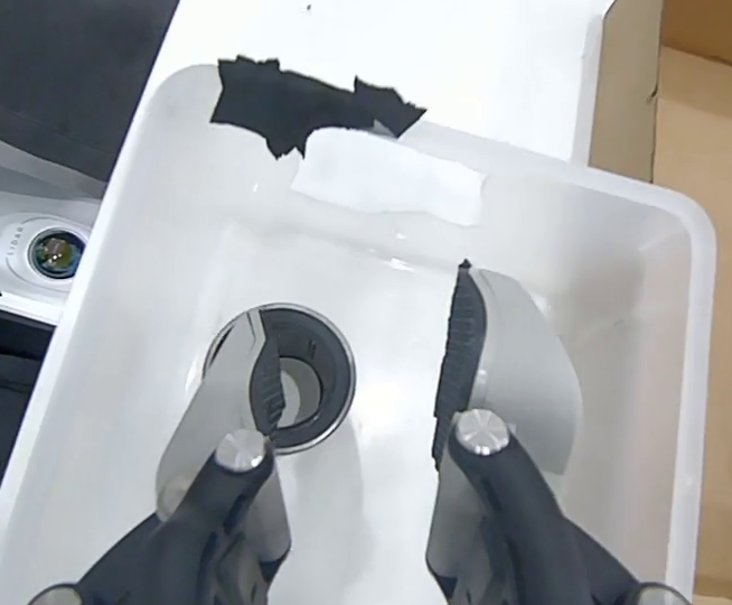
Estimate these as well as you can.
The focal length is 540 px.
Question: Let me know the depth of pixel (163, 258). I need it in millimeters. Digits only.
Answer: 255

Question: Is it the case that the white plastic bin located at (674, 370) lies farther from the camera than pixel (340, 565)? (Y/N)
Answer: N

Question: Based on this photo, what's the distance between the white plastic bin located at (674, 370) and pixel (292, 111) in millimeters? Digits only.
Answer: 159

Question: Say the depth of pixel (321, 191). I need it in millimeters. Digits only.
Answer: 229

